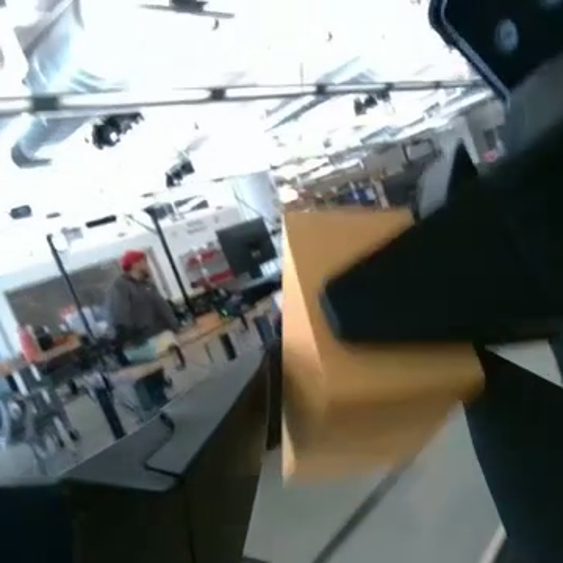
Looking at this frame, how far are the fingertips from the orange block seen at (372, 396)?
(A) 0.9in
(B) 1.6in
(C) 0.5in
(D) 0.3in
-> A
